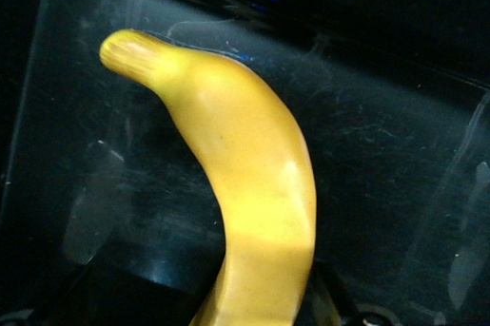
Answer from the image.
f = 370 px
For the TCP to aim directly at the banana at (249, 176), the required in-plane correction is 1.8 centimetres to the right and 5.1 centimetres up.
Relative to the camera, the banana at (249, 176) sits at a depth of 12.5 centimetres.
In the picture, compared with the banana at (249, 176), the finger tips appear lower.
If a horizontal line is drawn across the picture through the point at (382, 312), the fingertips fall above it.
